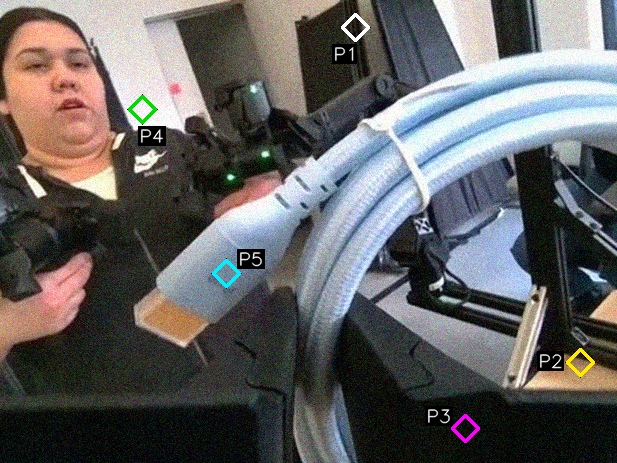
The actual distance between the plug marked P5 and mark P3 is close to 7 cm.
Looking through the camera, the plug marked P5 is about 11 cm away.
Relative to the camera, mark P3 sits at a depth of 4 cm.
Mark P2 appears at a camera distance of 61 cm.
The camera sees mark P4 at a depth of 314 cm.
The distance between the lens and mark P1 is 271 cm.
